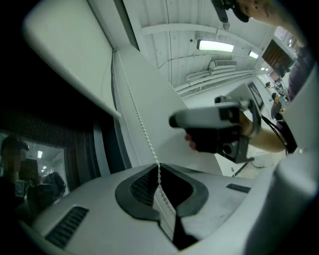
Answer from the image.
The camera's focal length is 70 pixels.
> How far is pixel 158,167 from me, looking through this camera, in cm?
Approximately 9.9cm
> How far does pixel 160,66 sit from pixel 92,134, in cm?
Approximately 191.9cm
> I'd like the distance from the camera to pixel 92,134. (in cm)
Approximately 15.5cm
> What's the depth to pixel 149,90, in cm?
Approximately 29.3cm
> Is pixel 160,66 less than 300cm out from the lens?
Yes
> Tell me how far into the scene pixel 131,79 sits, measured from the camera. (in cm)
Approximately 34.0cm
